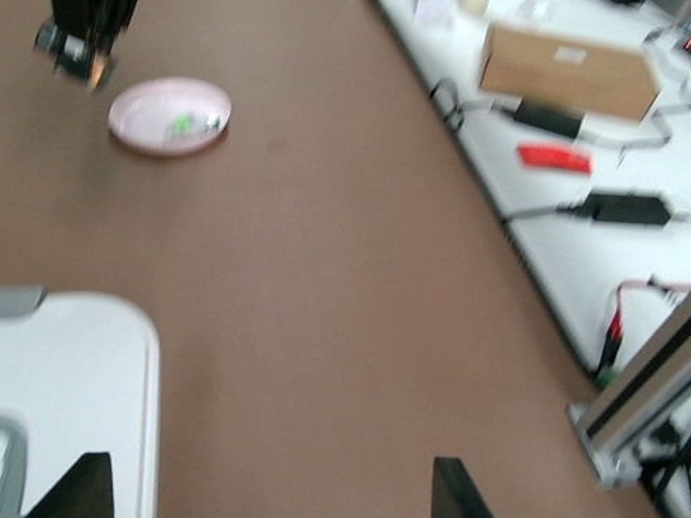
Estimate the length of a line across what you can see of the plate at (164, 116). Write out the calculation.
Physical size: about 18.1 cm
Edge pixels: (109, 116), (229, 116)
Apparent size = 229 - 109 = 120 px
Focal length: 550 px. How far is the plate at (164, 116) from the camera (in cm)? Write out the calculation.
Distance = focal length * physical size / apparent size = 550 * 18.1 / 120 = 83.0 cm
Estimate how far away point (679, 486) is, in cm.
51.8
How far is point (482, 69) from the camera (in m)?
1.002
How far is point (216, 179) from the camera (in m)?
0.774
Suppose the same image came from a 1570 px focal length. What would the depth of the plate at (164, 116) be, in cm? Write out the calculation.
Distance = focal length * physical size / apparent size = 1570 * 18.1 / 120 = 236.8 cm
